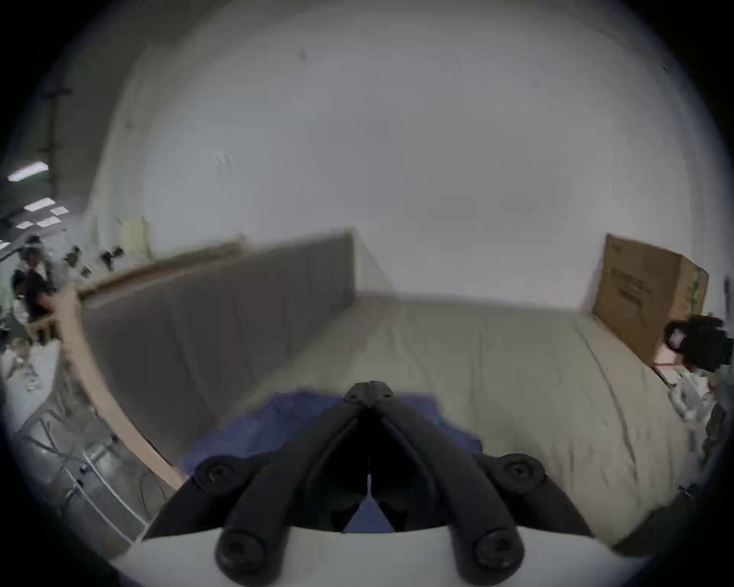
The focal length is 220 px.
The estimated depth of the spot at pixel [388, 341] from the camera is 74 centimetres.
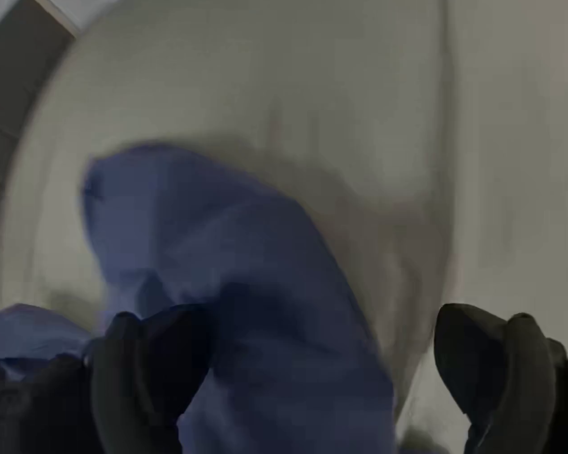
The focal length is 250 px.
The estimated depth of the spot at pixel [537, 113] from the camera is 8 centimetres.
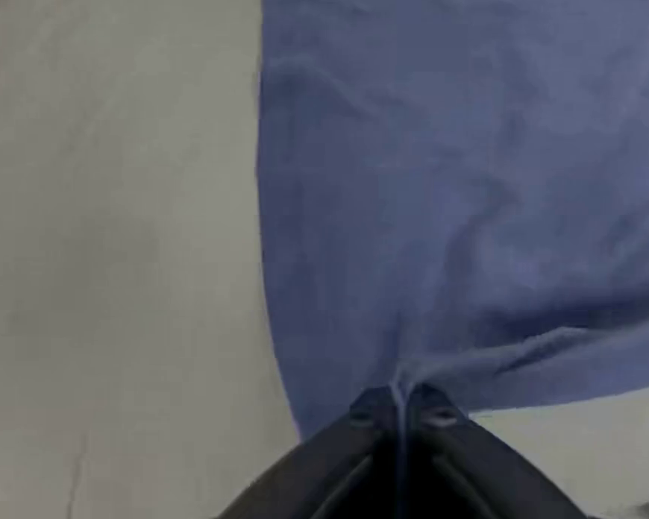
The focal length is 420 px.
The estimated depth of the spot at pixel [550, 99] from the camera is 24 centimetres.
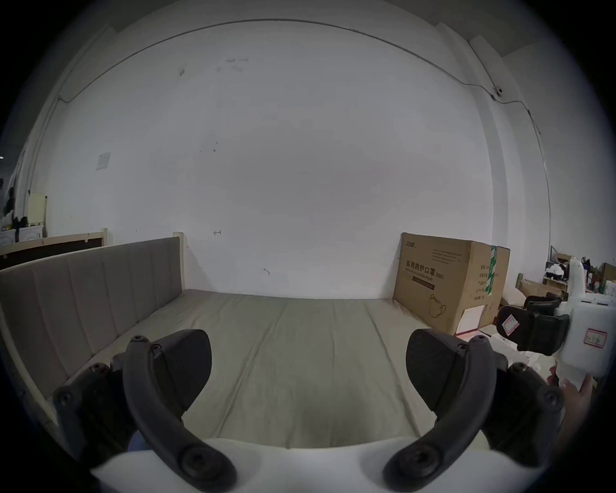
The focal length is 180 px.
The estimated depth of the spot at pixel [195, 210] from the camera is 102 centimetres.
